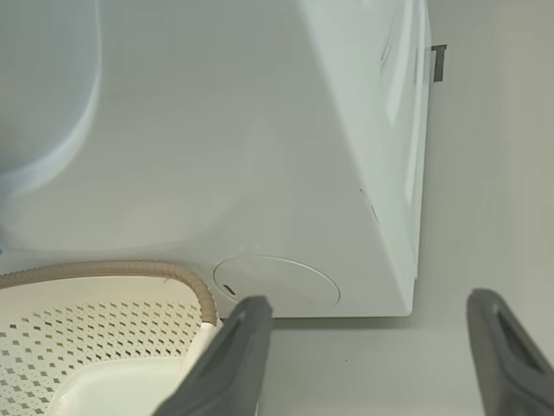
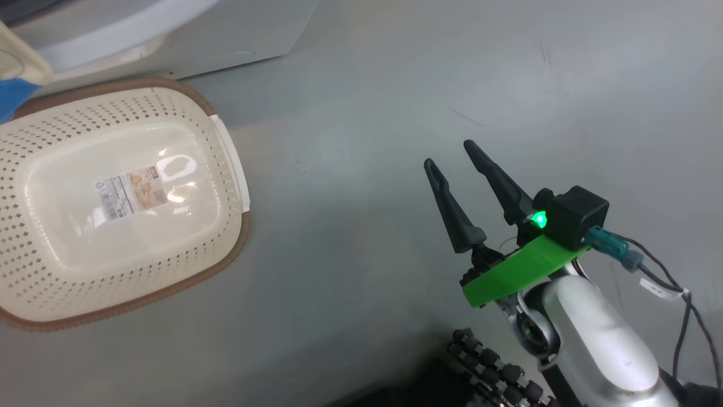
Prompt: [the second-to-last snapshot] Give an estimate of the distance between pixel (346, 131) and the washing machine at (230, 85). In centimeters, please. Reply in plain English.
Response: That's roughly 6.4 cm.

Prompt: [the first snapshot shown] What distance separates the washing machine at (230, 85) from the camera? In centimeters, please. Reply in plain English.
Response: 26.3 cm or so.

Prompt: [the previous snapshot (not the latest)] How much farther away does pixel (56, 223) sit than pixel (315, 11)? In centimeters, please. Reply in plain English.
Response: Estimated 18.5 cm.

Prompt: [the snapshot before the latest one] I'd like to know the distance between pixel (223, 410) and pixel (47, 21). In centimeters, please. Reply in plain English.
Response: Around 26.3 cm.

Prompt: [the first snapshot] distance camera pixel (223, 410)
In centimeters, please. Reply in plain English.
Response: Pixel (223, 410) sits about 7.9 cm away.

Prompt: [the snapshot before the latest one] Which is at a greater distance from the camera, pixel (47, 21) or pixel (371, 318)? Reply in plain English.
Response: Farther: pixel (371, 318)

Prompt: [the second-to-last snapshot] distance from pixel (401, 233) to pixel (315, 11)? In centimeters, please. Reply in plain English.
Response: Estimated: 21.3 cm.

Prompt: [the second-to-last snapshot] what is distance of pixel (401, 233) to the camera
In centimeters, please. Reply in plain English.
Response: That's 39.3 cm.

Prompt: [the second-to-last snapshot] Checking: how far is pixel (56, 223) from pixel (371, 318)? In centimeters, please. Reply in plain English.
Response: Somewhere around 28.2 cm.

